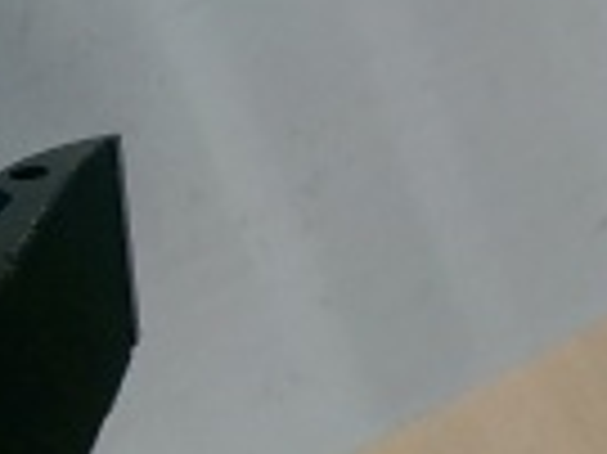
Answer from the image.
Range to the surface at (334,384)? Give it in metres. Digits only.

0.263

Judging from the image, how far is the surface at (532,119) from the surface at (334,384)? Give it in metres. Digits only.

0.088

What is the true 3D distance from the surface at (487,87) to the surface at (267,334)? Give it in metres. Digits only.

0.086

